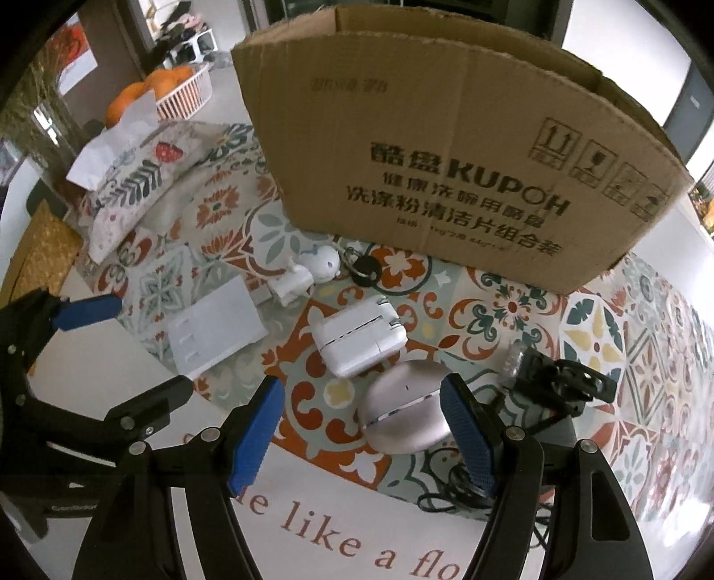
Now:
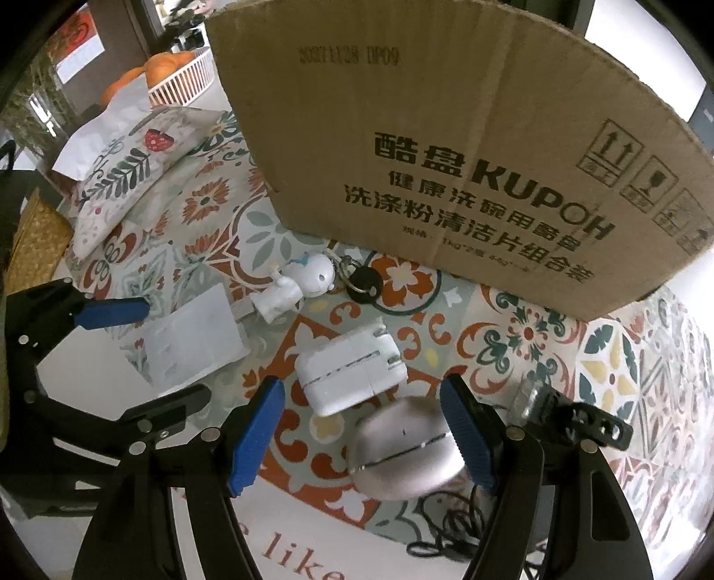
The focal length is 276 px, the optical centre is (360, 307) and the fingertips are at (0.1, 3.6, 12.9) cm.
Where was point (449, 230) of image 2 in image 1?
[434, 219]
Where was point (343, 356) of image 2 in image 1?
[353, 323]
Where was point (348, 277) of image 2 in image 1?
[352, 264]
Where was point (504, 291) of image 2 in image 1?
[488, 271]
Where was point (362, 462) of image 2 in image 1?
[372, 419]
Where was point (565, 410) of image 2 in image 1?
[550, 369]
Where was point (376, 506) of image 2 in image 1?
[387, 466]
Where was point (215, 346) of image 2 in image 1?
[235, 331]
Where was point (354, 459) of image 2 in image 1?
[364, 419]
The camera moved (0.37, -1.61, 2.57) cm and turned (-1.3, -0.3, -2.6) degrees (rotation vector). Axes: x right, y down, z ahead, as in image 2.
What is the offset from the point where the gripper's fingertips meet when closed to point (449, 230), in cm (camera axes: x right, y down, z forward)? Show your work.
Same point in image 1: (434, 219)
Lens distortion: too large to triangulate
Estimated depth ≈ 12.4 cm
Right of the camera ≈ 4.3 cm
Down from the camera ≈ -3.7 cm
Offset = (right, down, depth) - fingertips = (4.3, -3.7, 12.4) - (0.1, 3.6, 12.9) = (4.2, -7.3, -0.5) cm
Is that point where the fingertips would close? no
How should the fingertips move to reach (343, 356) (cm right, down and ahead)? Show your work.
Same point in image 1: (353, 323)
Lens distortion: small
Corrected for the turn = (353, 323) rotated by (1.3, 0.3, 2.6) degrees = (354, 316)
Parallax in y = 316 - 356 = -40 px
Pixels from centre = 316 - 307 = 9 px
Depth = (focal length · move down - pixels from centre · move ahead) / parallax = (276 · (-1.61) - 9 · 2.57) / (-40) = (-444.36 - 23.13) / (-40) = -467.49 / (-40) = 11.7 cm
Right of the camera = (x - centre x) · depth / focal length = (343 - 360) · 11.7 / 276 = -0.7 cm
Down from the camera = (y - centre y) · depth / focal length = (356 - 307) · 11.7 / 276 = 2.1 cm
Offset = (right, down, depth) - fingertips = (-0.7, 2.1, 11.7) - (0.1, 3.6, 12.9) = (-0.8, -1.5, -1.2) cm
Is that point where the fingertips would close? maybe
